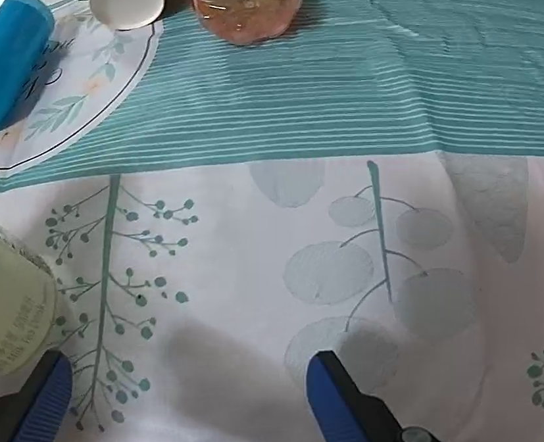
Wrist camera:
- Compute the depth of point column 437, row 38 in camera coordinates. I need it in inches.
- 8.7 inches
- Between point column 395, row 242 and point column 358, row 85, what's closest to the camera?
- point column 395, row 242
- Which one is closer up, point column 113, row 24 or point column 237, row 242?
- point column 237, row 242
